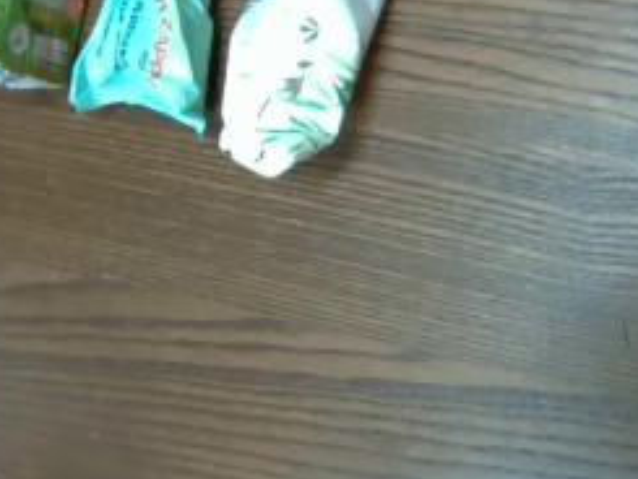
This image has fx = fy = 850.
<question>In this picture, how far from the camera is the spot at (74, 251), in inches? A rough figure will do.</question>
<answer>Somewhere near 18 in.</answer>
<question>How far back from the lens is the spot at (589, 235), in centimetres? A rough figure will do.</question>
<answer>34 cm, roughly.</answer>
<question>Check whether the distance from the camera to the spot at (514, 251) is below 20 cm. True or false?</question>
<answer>false</answer>
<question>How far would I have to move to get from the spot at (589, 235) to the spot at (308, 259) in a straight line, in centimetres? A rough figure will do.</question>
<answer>Somewhere around 13 cm.</answer>
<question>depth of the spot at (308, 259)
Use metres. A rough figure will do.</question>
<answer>Roughly 0.39 m.</answer>
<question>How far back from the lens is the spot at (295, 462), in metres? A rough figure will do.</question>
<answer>0.40 m from the camera.</answer>
